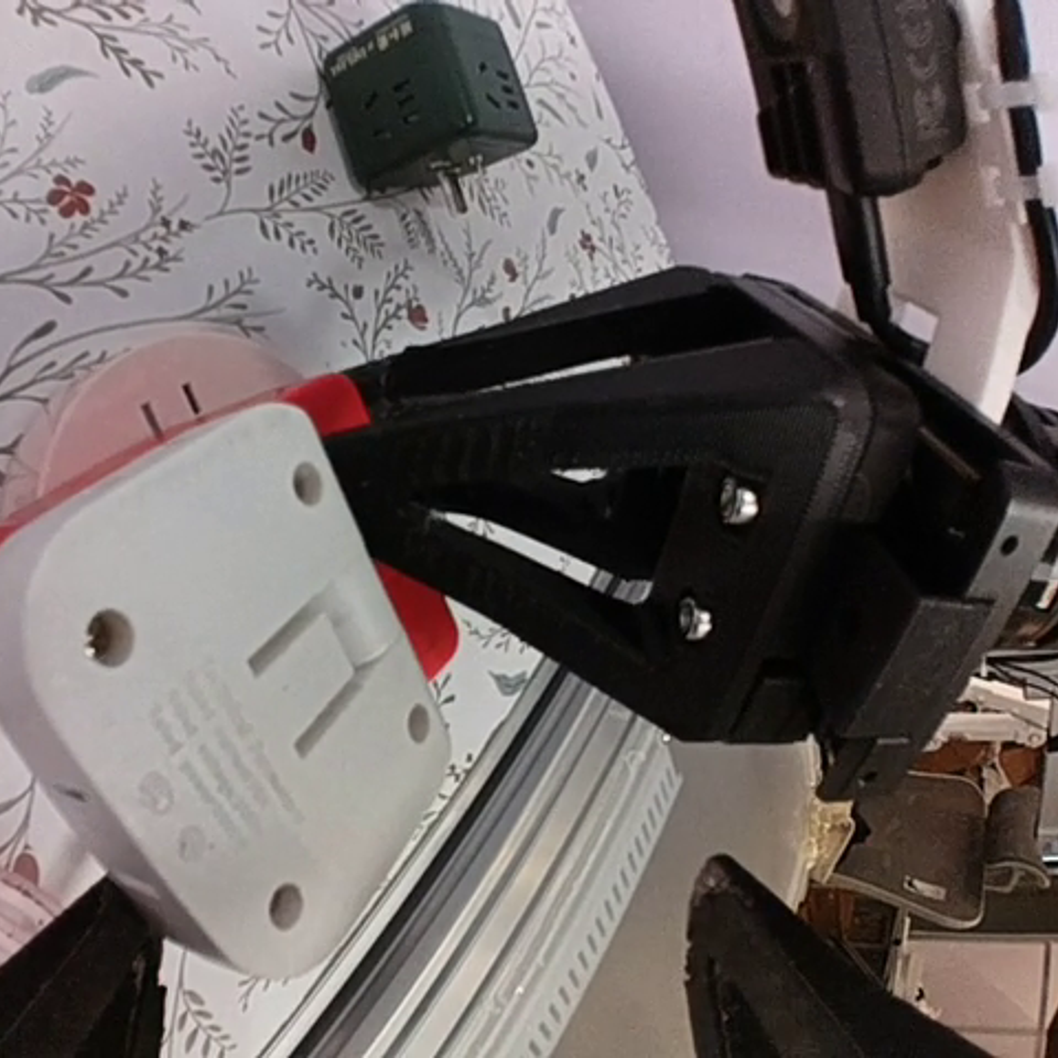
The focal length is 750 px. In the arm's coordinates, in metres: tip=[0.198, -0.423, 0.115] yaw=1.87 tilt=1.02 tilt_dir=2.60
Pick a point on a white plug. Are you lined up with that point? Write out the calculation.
White plug: at (195, 660)
Where the gripper would land, going straight down: (390, 897)
Offset right in the image: about -0.033 m
Offset up in the image: about 0.034 m
Image right, in the arm's axes = (cos(yaw), sin(yaw)) = (cos(1.87), sin(1.87)) = (-0.295, 0.956)
Image up, in the arm's axes = (-sin(yaw), cos(yaw)) = (-0.956, -0.295)
Move = offset right * image right + offset up * image up = -0.033 * (-0.295, 0.956) + 0.034 * (-0.956, -0.295) = (-0.023, -0.042) m
New position = tip + move = (0.198, -0.423) + (-0.023, -0.042) = (0.175, -0.465) m
Length of the move = sqrt((-0.023)^2 + (-0.042)^2) = 0.048 m
Lined up (within 0.02 m)? 0.048 >= 0.02, so no
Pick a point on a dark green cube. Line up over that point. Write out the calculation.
Dark green cube: at (428, 100)
Where the gripper would land, going straight down: (390, 897)
Offset right in the image: about 0.079 m
Offset up in the image: about 0.217 m
Image right, in the arm's axes = (cos(yaw), sin(yaw)) = (cos(1.87), sin(1.87)) = (-0.295, 0.956)
Image up, in the arm's axes = (-sin(yaw), cos(yaw)) = (-0.956, -0.295)
Move = offset right * image right + offset up * image up = 0.079 * (-0.295, 0.956) + 0.217 * (-0.956, -0.295) = (-0.231, 0.012) m
New position = tip + move = (0.198, -0.423) + (-0.231, 0.012) = (-0.033, -0.411) m
Length of the move = sqrt((-0.231)^2 + 0.012^2) = 0.231 m
Lined up already (within 0.02 m)? 0.231 >= 0.02, so no
